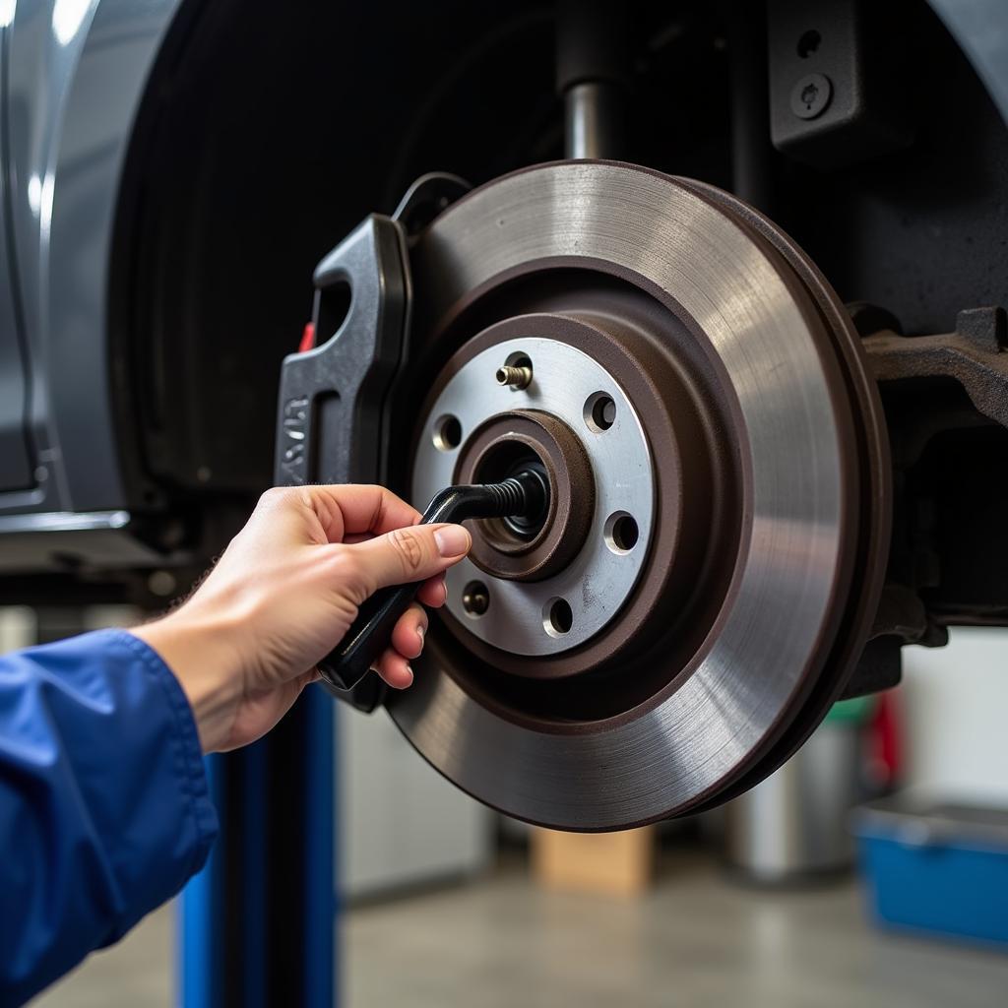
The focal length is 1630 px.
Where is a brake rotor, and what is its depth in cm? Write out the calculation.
Location: (644, 495)
Opposite edges: (629, 167), (639, 823)
Apparent size = √((639 - 629)² + (823 - 167)²) = 656 px
Physical size ≈ 29.9 cm
Distance = focal length · physical size / apparent size = 1630 · 29.9 / 656 = 74.3 cm
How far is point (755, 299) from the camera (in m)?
0.70
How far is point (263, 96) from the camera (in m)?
1.05
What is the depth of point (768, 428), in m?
0.70
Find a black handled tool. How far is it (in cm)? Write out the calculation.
Location: (400, 597)
Opposite edges: (323, 677), (524, 470)
Apparent size = √((524 - 323)² + (677 - 470)²) = 289 px
Physical size ≈ 13.0 cm
Distance = focal length · physical size / apparent size = 1630 · 13.0 / 289 = 73.3 cm
